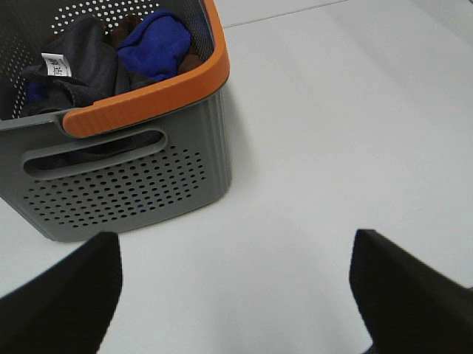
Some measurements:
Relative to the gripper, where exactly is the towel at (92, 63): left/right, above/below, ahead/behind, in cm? Left 18.4cm, up 2.1cm, forward 40.6cm
